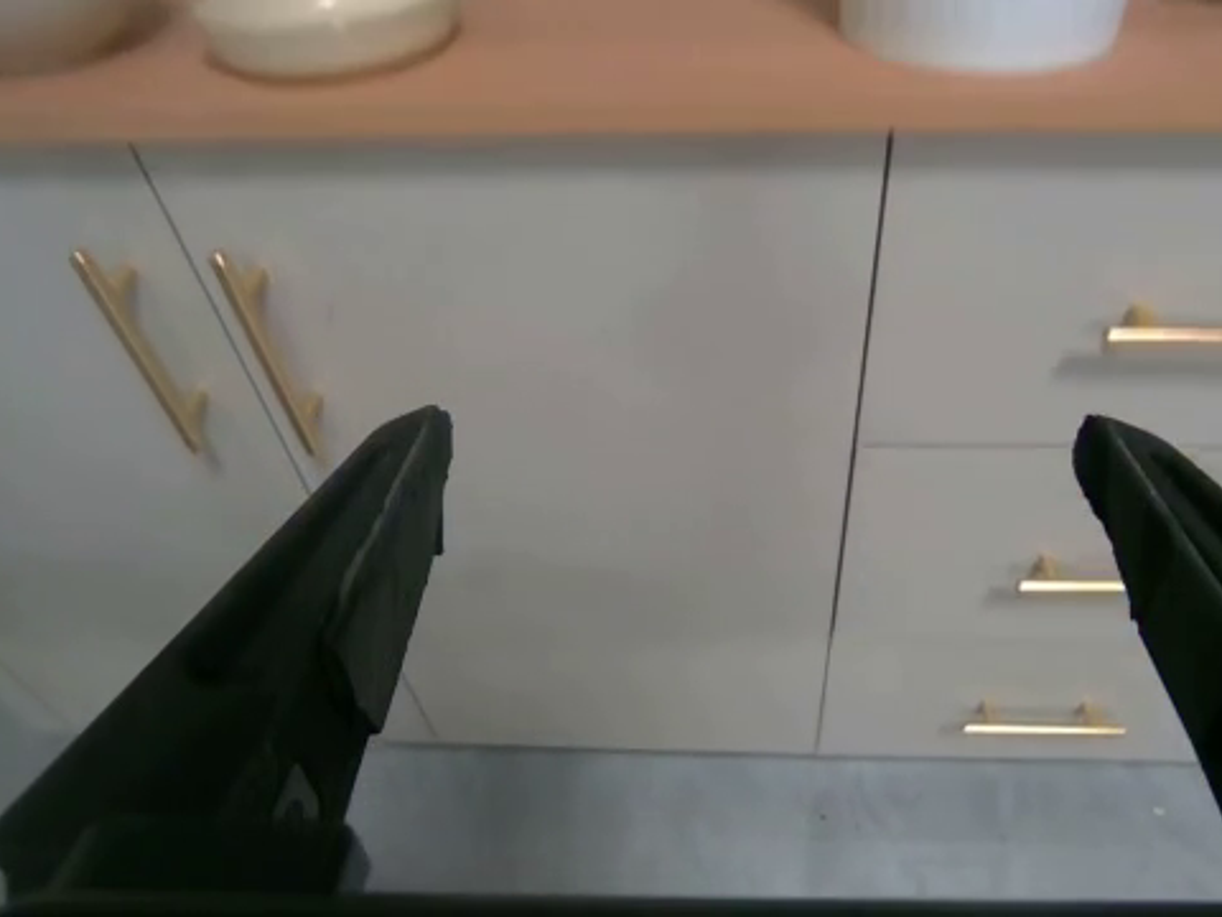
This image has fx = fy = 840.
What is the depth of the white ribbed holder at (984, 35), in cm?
40.4
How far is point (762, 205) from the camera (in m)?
0.42
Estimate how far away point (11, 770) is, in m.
0.81
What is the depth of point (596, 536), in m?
0.62
